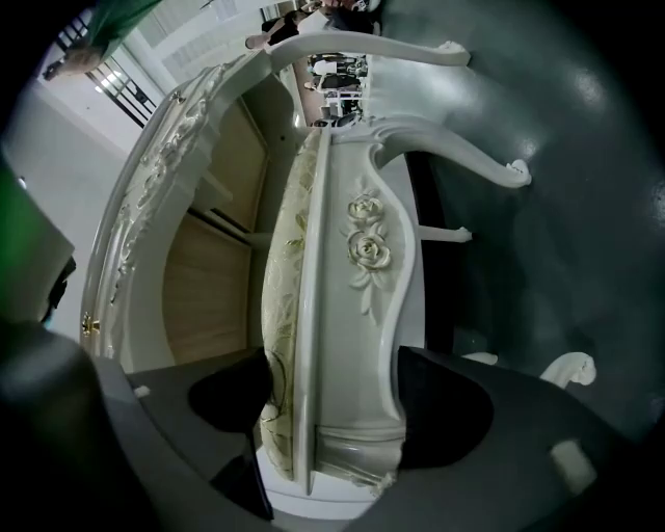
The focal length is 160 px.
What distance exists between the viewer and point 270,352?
0.230 feet

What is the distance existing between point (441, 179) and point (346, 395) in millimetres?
671

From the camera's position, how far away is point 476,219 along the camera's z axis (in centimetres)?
32.9

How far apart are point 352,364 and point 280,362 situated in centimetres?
3.5

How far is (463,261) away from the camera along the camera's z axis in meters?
0.378

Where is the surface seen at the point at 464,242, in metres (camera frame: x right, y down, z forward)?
(0.381, -0.079, 0.374)

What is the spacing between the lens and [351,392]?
63 mm

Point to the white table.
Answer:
(178,178)

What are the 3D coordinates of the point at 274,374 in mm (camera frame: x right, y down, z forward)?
(-28, 51, 66)

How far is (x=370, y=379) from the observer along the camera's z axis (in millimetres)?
64

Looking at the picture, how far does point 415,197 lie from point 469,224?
0.668 feet

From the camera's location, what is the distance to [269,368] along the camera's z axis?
0.068 meters

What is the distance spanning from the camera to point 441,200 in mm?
463

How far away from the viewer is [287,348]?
0.068 m

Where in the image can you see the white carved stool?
[353,313]

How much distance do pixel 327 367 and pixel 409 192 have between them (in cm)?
59.5
